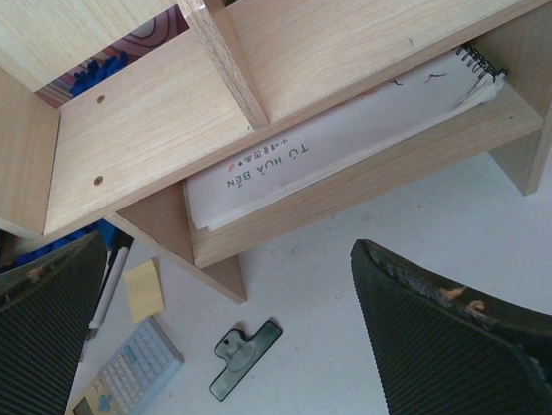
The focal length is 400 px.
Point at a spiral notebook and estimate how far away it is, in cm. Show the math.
Position in the image: (453, 83)
Endpoints: (190, 208), (490, 65)
Size in pixels = √((490 - 190)² + (208 - 65)²) = 332 px
Actual size ≈ 28.7 cm
Distance = focal length × actual size / size in pixels = 400 × 28.7 / 332 = 34.6 cm
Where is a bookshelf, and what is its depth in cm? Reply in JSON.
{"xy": [334, 28], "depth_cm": 26.1}
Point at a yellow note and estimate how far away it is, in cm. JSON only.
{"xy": [140, 279], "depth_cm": 54.9}
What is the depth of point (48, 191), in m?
0.32
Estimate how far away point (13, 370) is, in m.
0.09
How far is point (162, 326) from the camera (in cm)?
50.3
